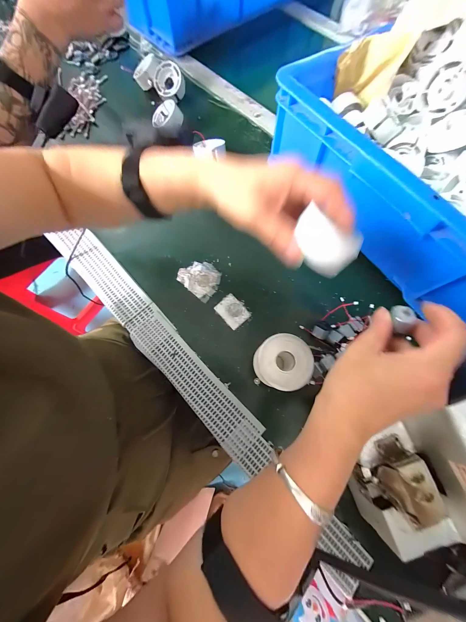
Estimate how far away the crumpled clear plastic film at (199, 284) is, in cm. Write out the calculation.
Endpoints: (179, 268), (211, 296)
Actual span ≈ 6.6 cm
Span in pixels = √((211 - 179)² + (296 - 268)²) = 43 px
Focal length ≈ 230 px
Depth = focal length × actual span / span in pixels = 230 × 6.6 / 43 = 35.3 cm
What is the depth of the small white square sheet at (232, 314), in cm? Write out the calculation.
Endpoints: (222, 299), (243, 323)
Actual span ≈ 4.8 cm
Span in pixels = √((243 - 222)² + (323 - 299)²) = 32 px
Depth = focal length × actual span / span in pixels = 230 × 4.8 / 32 = 34.5 cm
